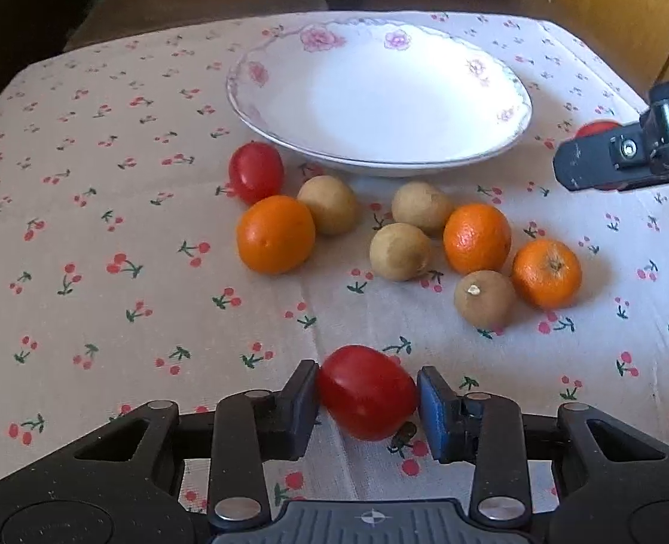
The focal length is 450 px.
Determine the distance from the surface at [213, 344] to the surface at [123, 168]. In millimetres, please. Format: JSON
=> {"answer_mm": 132}
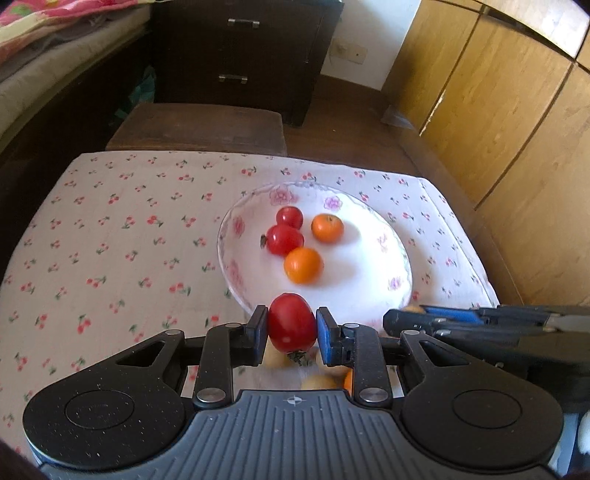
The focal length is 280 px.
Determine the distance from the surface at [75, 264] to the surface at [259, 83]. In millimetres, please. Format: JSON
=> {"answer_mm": 808}
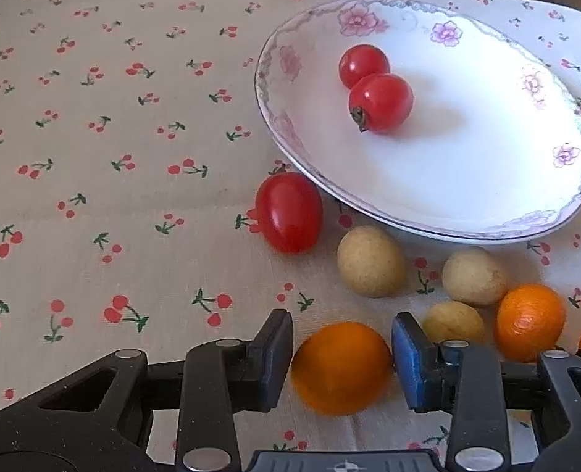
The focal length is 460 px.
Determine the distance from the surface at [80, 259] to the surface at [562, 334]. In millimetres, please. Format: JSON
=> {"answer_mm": 223}
